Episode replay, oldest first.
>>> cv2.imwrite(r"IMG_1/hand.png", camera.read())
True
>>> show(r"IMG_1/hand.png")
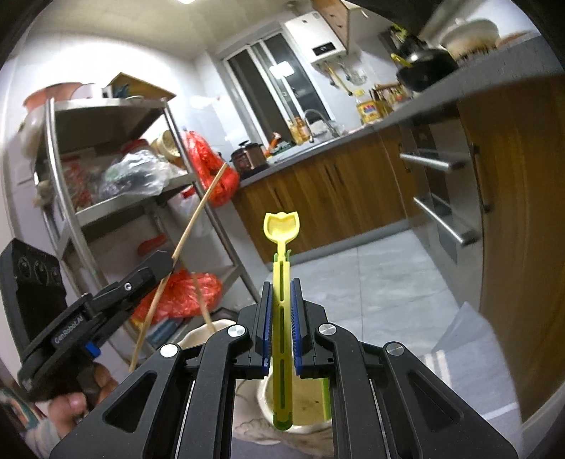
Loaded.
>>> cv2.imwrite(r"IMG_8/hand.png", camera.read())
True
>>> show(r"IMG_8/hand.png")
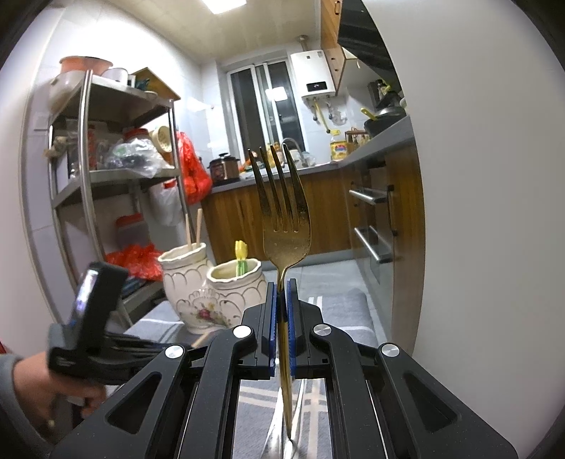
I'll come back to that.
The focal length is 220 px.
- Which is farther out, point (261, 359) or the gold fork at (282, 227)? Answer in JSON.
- {"answer": "gold fork at (282, 227)"}
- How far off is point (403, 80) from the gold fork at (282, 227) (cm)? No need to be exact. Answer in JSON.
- {"answer_cm": 19}
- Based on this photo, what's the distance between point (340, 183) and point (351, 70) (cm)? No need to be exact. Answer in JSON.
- {"answer_cm": 94}
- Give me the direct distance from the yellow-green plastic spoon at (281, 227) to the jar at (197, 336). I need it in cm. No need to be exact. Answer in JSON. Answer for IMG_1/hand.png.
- {"answer_cm": 14}
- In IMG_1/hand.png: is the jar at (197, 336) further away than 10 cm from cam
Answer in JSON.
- {"answer": true}
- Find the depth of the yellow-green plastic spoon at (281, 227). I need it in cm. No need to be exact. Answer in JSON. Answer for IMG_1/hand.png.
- {"answer_cm": 15}
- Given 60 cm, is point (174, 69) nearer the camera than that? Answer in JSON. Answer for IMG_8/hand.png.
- {"answer": false}
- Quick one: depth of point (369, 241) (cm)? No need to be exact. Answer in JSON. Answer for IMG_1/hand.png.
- {"answer_cm": 154}
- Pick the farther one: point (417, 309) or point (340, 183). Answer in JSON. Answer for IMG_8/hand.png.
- {"answer": "point (340, 183)"}
